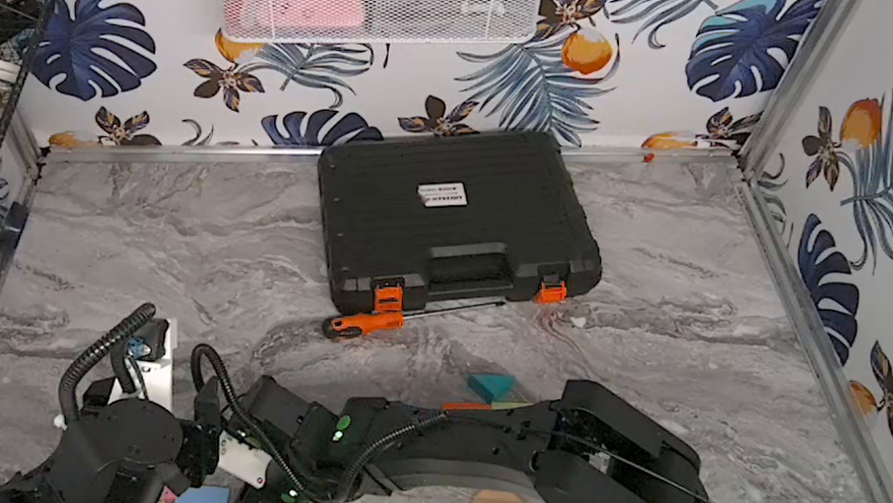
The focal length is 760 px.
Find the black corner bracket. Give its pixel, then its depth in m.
(19, 211), 1.163 m
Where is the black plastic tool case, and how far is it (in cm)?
(416, 217), 108.5 cm
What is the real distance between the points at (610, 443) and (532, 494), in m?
0.09
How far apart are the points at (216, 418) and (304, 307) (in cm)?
44.4
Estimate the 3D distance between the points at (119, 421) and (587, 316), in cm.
73.2
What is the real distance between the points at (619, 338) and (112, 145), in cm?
86.5
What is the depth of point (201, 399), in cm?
62.1
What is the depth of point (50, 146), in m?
1.29
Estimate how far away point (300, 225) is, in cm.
114.7
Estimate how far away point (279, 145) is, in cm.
128.6
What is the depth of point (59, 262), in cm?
111.0
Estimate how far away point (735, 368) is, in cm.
99.8
